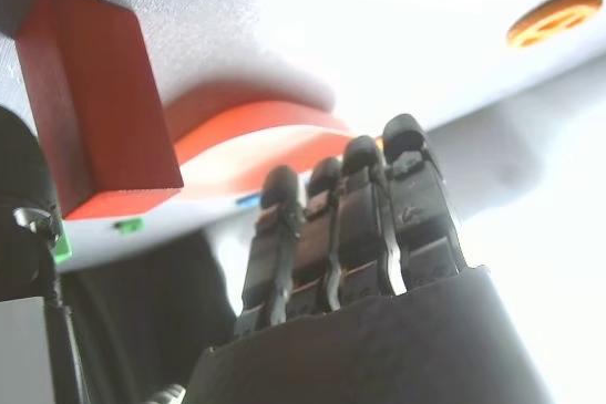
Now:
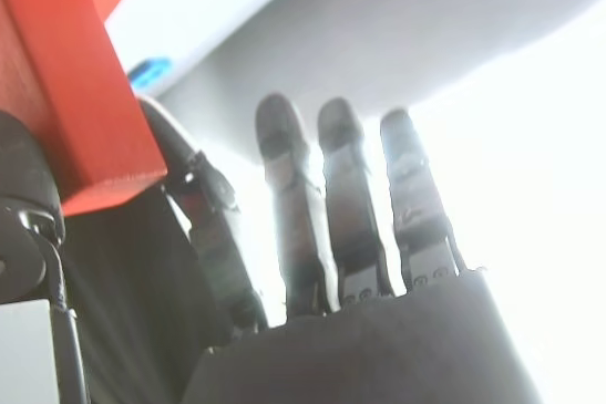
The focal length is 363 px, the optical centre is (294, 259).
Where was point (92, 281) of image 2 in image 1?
[131, 351]
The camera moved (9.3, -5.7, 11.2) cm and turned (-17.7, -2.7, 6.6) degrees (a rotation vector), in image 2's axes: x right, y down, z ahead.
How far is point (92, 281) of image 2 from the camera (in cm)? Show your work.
Match in image 1: (131, 351)
Lens distortion: small
Without the rotation = (131, 351) rotated by (17.7, 2.7, -6.6) degrees = (161, 253)
Disparity in x = 161 − 92 = 69 px
Pixels from centre = 161 − 294 = -133 px
Depth = (focal length × move right − pixels from centre × move ahead) / disparity = (363 × 9.3 − (-133) × 11.2) / 69 = (3375.9 − (-1489.6)) / 69 = 4865.5 / 69 = 70.5 cm
